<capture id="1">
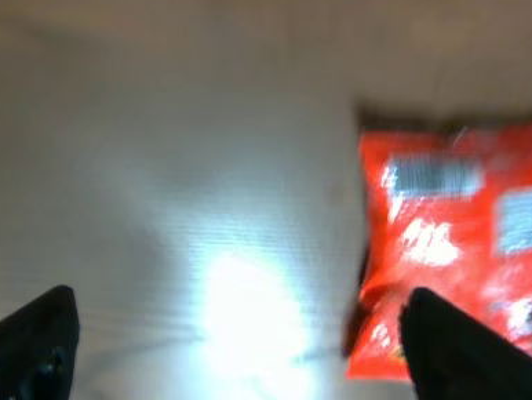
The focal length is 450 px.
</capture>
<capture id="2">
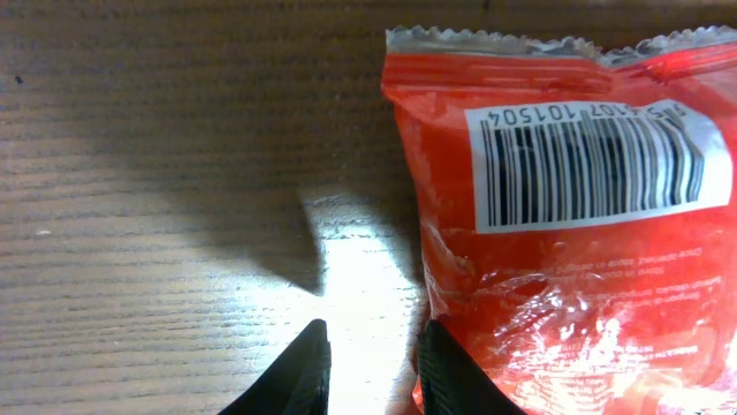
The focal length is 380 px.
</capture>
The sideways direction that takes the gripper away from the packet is left.
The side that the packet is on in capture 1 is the right.
